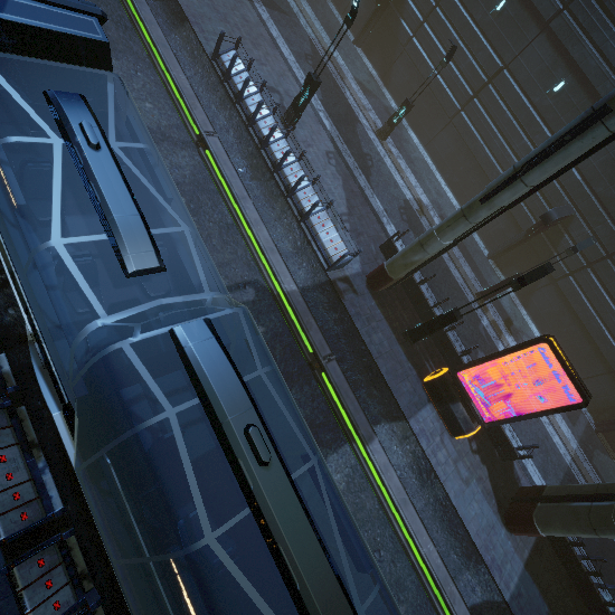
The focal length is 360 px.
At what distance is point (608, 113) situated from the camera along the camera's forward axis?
8685mm

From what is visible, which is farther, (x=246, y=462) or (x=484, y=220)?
(x=484, y=220)

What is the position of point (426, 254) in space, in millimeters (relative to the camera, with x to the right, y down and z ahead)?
(4318, -1891, 13022)

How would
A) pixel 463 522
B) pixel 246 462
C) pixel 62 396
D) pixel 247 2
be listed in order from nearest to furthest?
pixel 246 462
pixel 62 396
pixel 463 522
pixel 247 2

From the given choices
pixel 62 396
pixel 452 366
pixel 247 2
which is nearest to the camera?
pixel 62 396

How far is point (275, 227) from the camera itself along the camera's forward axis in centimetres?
1480

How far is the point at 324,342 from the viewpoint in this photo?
1296cm

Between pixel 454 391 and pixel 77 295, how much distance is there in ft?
41.6

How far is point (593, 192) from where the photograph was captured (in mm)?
19439

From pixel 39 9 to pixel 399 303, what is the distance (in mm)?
13762

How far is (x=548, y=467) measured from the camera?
16582 mm

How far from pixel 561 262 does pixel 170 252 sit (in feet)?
72.8

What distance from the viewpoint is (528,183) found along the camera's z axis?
10.3 m

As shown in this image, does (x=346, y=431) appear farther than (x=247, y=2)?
No

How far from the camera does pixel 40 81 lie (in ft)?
21.5

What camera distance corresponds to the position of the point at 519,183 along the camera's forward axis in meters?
10.4

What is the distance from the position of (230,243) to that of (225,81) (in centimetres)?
766

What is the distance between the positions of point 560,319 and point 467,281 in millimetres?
6817

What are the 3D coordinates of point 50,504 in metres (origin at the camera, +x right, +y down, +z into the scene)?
(-4.91, 3.79, 6.71)

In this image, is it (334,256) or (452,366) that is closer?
(334,256)

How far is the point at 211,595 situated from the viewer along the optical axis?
4629mm

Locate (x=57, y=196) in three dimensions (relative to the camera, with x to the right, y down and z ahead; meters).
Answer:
(-3.59, -1.59, 5.24)

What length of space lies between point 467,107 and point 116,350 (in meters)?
24.8
